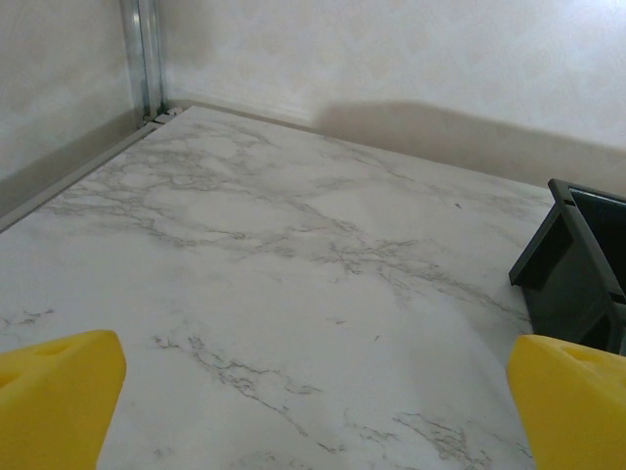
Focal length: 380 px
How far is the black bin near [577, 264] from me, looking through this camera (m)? Roughly 0.224 m.
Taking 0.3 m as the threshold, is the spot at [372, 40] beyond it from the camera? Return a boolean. True
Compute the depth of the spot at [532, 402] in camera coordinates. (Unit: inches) Approximately 3.3 in.
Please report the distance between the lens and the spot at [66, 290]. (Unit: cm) The spot at [66, 290] sits about 23.5 cm away.
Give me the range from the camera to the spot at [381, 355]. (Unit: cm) It's about 23.1 cm away.
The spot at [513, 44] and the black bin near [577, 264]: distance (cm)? 26.9 cm
